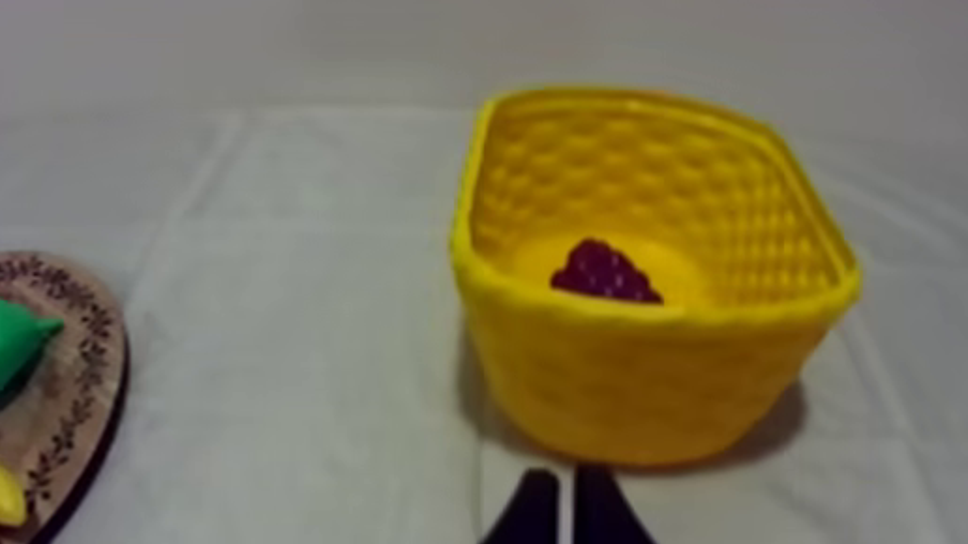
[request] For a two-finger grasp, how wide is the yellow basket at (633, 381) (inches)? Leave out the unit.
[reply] 6.4
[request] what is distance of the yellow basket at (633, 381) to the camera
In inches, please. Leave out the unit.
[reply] 11.6
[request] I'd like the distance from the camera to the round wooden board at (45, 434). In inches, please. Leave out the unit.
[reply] 11.8
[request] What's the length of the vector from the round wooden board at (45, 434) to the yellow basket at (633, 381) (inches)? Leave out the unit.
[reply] 12.0
